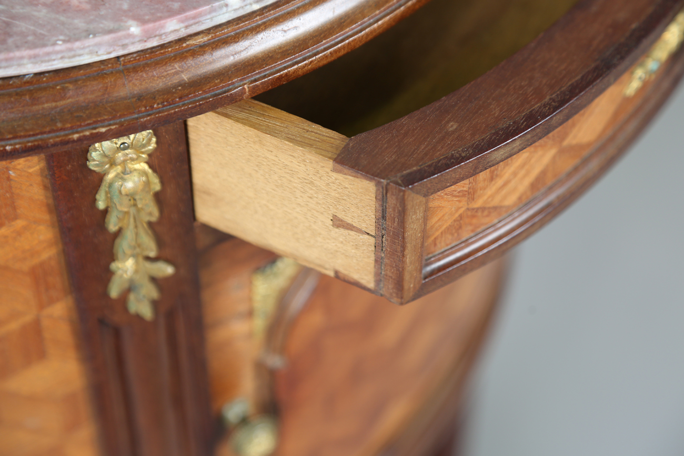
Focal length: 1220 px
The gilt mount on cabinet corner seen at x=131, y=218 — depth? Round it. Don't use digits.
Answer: Twenty-eight inches
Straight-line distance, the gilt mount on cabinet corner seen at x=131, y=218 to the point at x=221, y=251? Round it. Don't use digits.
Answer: Four inches
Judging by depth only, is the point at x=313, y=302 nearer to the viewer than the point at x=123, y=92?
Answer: Nope
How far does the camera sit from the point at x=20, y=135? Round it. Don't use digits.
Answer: Twenty-four inches
